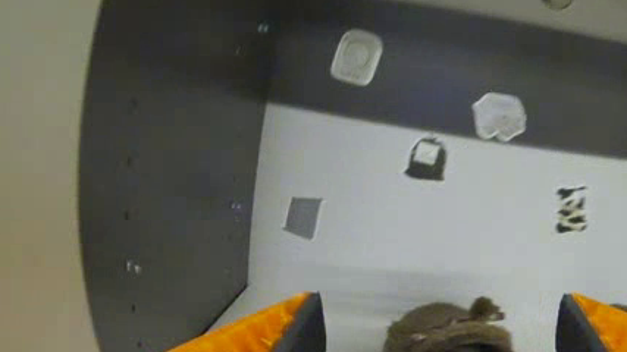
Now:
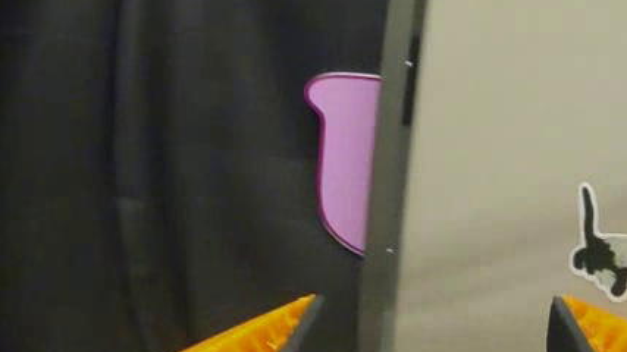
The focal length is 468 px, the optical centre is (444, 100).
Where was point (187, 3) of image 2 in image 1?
out of view
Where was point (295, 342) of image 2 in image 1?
on the gripper
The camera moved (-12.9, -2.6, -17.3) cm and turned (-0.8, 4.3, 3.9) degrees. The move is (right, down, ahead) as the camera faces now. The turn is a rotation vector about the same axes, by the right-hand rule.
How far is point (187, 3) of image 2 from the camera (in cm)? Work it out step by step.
In image 1: out of view, so can't triangulate
Depth ≈ 56.7 cm
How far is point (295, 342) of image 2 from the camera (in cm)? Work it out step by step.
In image 1: it moves with the camera, so can't triangulate
Depth ≈ 10.2 cm
